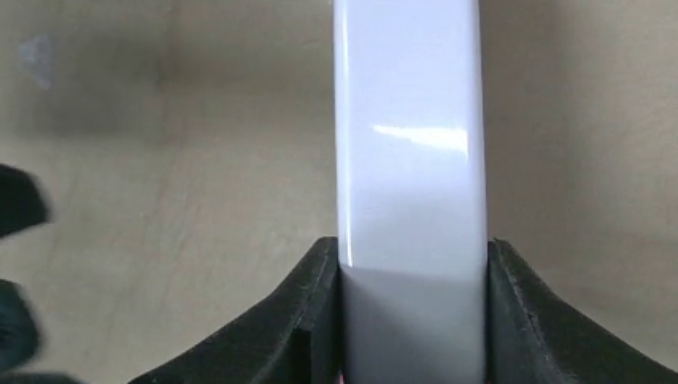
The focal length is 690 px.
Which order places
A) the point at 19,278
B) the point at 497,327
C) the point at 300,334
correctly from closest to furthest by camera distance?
the point at 300,334 < the point at 497,327 < the point at 19,278

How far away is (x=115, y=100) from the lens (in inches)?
8.75

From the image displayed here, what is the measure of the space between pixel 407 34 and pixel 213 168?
10.1cm

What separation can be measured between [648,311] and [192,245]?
135mm

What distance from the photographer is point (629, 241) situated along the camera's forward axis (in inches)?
6.60

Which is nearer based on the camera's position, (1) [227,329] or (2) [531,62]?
(1) [227,329]

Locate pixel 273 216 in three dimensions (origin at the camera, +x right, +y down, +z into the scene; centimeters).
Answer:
(-1.8, 0.7, 20.7)

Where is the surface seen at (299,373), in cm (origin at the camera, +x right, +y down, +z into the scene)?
(-0.5, 2.4, 9.1)

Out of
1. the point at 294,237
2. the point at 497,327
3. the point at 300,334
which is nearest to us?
the point at 300,334

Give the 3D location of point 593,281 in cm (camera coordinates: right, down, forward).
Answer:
(6.6, 2.3, 17.3)

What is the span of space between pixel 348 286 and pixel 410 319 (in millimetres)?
13

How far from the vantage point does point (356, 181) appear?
12.7 centimetres

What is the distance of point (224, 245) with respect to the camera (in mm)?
216

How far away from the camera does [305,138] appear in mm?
198

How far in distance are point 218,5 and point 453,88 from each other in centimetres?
10.0

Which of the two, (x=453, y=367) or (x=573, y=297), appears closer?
(x=453, y=367)

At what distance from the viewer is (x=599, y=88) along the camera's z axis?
164 mm

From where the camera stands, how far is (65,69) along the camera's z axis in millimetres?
227

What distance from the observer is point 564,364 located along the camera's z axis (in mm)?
79

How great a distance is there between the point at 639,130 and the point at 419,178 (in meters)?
0.07

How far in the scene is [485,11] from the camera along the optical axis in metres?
0.17

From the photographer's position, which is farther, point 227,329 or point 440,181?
point 440,181

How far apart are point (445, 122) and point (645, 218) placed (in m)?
0.07
